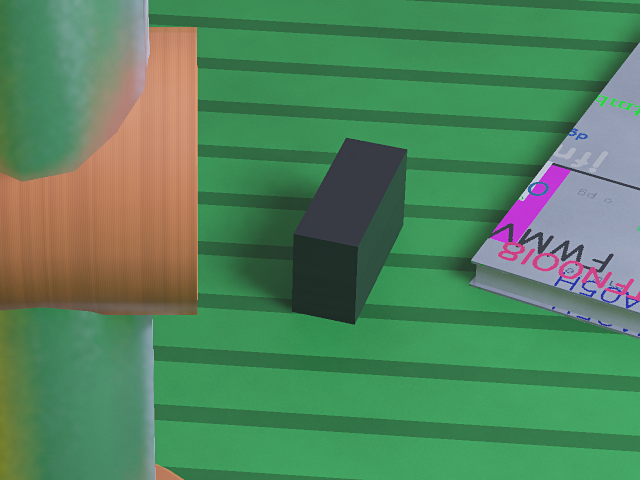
Question: what depth is point (x=631, y=123) at
Measure in cm.
Answer: 99.3

Question: Work out how far the block at pixel (x=348, y=231) is from the camera's viewpoint. Measure in cm.
Answer: 89.4

Question: Please estimate how far point (x=58, y=355) lies from the block at pixel (x=348, y=231). Measure in cm.
Answer: 22.7

Question: Depth to point (x=131, y=257), please. Measure in cm.
Answer: 65.3

Question: I want to know how far point (x=559, y=299) is from the camera. Measure in cm.
Answer: 91.3

Question: What depth would a depth sensor at the camera report for point (x=527, y=186)? Measure in cm.
Answer: 97.7

